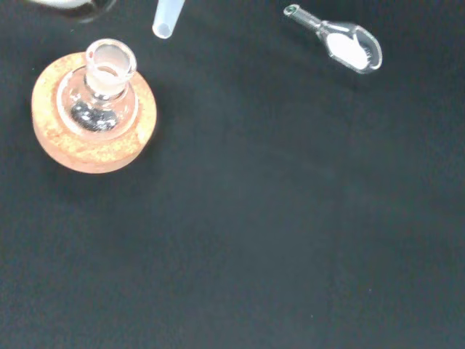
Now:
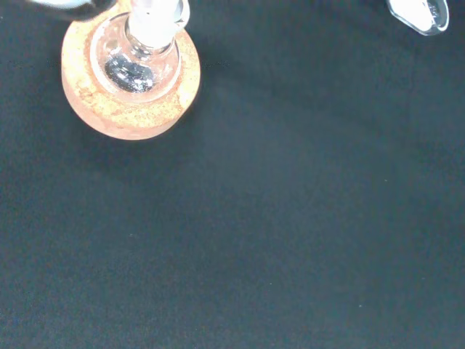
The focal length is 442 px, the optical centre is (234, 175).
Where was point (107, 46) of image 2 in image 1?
[72, 93]
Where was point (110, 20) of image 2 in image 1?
[73, 72]
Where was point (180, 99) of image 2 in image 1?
[138, 136]
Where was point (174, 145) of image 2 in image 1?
[136, 176]
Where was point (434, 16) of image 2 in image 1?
[368, 56]
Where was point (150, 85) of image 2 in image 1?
[112, 124]
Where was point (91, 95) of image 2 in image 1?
[58, 136]
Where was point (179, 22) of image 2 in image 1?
[128, 73]
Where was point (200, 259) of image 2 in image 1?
[161, 278]
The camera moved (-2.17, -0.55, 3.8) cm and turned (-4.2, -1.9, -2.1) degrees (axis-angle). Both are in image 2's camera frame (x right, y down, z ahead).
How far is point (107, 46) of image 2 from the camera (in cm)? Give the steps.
Same point in image 1: (72, 93)
Lens distortion: small
With the camera's turn undone = (72, 93) rotated by (4.2, 1.9, 2.1) degrees = (90, 54)
Disparity in x = 90 − 107 = -17 px
Pixels from centre = 90 − 234 = -144 px
Depth = (focal length × move right − pixels from centre × move ahead) ÷ disparity = (442 × (-2.17) − (-144) × 3.8) ÷ (-17) = (-959.14 − (-547.2)) ÷ (-17) = -411.94 ÷ (-17) = 24.2 cm
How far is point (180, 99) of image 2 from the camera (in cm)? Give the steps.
Same point in image 1: (138, 136)
Lens distortion: small
With the camera's turn undone = (138, 136) rotated by (4.2, 1.9, 2.1) degrees = (155, 100)
Disparity in x = 155 − 180 = -25 px
Pixels from centre = 155 − 234 = -79 px
Depth = (focal length × move right − pixels from centre × move ahead) ÷ disparity = (442 × (-2.17) − (-79) × 3.8) ÷ (-25) = (-959.14 − (-300.2)) ÷ (-25) = -658.94 ÷ (-25) = 26.4 cm
